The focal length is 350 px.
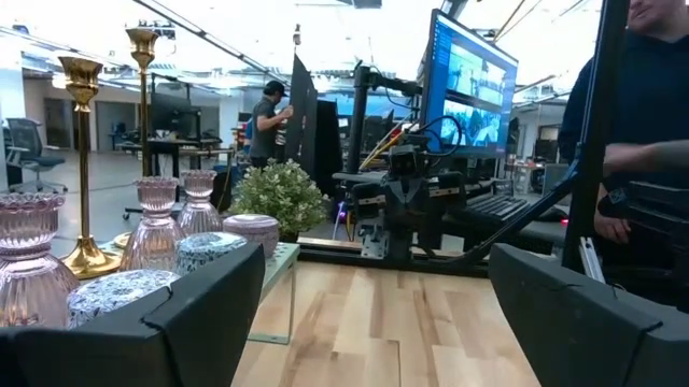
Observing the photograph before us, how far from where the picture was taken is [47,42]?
165.10 inches

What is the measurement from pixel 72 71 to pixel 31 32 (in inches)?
214.34

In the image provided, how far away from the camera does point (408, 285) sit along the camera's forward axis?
51.5 cm

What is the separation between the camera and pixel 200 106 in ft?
14.026

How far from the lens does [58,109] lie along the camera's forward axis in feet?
14.969

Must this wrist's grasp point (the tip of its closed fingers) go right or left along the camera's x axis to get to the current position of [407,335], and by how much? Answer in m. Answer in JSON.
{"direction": "right", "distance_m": 0.059}

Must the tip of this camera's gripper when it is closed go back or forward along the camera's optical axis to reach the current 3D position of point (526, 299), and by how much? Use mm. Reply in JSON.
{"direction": "back", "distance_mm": 21}

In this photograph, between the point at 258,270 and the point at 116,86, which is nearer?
the point at 258,270

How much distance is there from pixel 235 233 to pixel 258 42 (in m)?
4.709

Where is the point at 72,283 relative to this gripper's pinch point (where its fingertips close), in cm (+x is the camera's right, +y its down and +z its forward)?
(-17.3, 3.2, 9.4)

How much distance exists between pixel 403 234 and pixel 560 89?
4600mm

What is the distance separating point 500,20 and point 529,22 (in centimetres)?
33.5

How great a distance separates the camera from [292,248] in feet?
1.302

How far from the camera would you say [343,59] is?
4.463m

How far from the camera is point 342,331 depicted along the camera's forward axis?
401 millimetres

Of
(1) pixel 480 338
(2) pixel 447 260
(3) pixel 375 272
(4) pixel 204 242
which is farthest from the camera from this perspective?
(2) pixel 447 260

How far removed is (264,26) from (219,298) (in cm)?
491.6

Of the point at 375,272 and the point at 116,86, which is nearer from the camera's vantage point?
the point at 375,272

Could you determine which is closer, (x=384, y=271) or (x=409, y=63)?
(x=384, y=271)

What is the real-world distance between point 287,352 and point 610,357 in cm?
34.4

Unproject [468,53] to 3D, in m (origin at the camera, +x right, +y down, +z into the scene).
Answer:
(0.325, -0.385, 0.927)

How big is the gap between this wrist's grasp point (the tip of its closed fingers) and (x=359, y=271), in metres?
0.449

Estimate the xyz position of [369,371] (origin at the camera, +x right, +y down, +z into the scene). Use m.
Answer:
(0.022, 0.172, 0.342)

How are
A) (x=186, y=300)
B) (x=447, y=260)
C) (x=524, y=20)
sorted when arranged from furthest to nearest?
(x=524, y=20) → (x=447, y=260) → (x=186, y=300)

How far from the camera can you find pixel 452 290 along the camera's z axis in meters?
0.505

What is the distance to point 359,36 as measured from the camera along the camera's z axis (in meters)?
4.353

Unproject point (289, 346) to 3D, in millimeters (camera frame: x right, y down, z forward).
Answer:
(-62, 159, 369)
